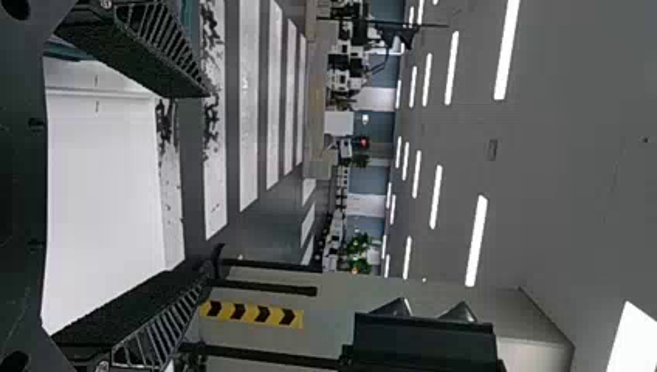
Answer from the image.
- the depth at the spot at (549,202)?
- Depth: 2724 mm.
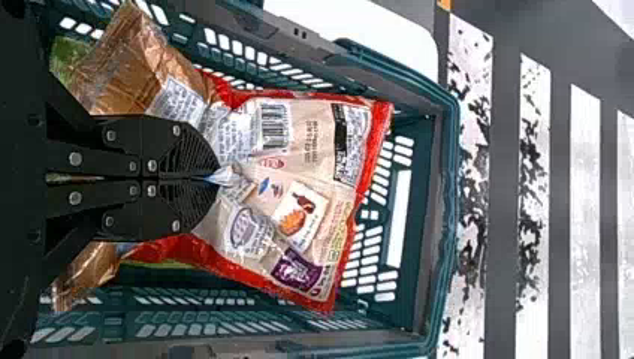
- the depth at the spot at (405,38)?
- Depth: 460 mm.
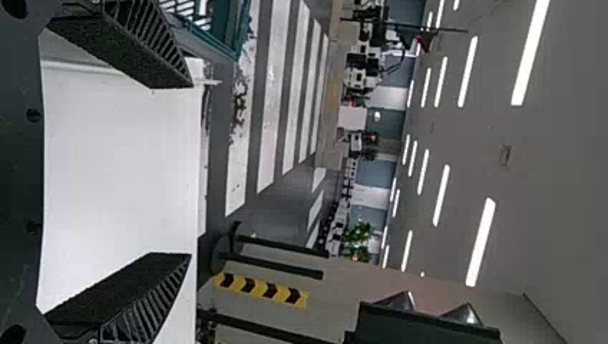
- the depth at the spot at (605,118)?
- Depth: 2216 mm.
